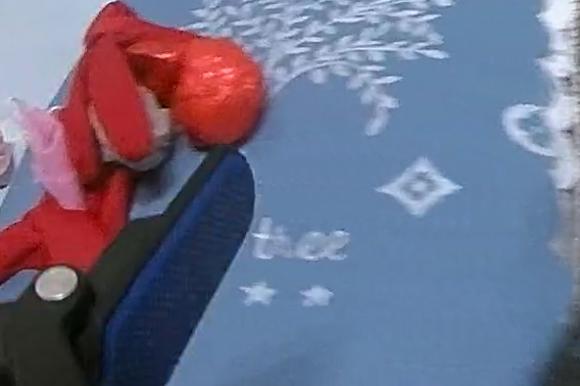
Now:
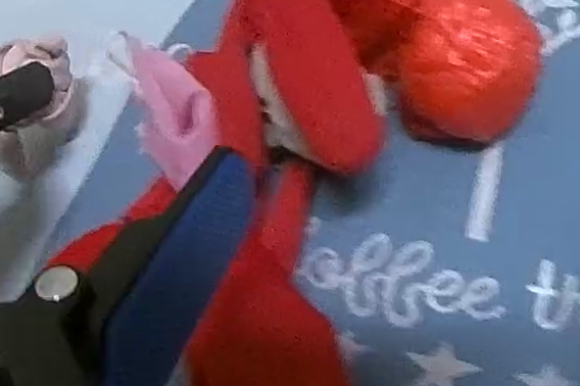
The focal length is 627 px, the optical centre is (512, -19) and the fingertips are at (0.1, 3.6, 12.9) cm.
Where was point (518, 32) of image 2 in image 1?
[242, 70]
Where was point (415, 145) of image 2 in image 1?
[192, 153]
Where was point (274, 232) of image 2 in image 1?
[108, 215]
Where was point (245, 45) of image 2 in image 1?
[84, 99]
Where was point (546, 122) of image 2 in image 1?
[274, 131]
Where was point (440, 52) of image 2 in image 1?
[192, 88]
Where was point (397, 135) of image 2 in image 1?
[184, 148]
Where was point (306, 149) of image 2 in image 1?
[124, 161]
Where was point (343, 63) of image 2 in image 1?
[134, 103]
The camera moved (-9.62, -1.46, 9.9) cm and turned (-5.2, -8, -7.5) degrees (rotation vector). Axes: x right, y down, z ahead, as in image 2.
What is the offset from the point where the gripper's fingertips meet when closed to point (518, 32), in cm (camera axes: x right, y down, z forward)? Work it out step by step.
Match in image 1: (242, 70)
Lens distortion: too large to triangulate
Depth by eye ≈ 20.1 cm
Right of the camera = (x - centre x) × depth / focal length = (518 - 512) × 20.1 / 627 = 0.2 cm
Down from the camera = (y - centre y) × depth / focal length = (32 - (-19)) × 20.1 / 627 = 1.6 cm
Offset = (right, down, depth) - fingertips = (0.2, 1.6, 20.1) - (0.1, 3.6, 12.9) = (0.1, -2.0, 7.2) cm
Between the fingers? no
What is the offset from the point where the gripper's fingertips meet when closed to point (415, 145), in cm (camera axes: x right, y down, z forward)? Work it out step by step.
Match in image 1: (192, 153)
Lens distortion: too large to triangulate
Depth by eye ≈ 21.1 cm
Right of the camera ≈ -3.4 cm
Down from the camera ≈ 5.7 cm
Offset = (right, down, depth) - fingertips = (-3.4, 5.7, 21.1) - (0.1, 3.6, 12.9) = (-3.5, 2.1, 8.2) cm
Between the fingers? no
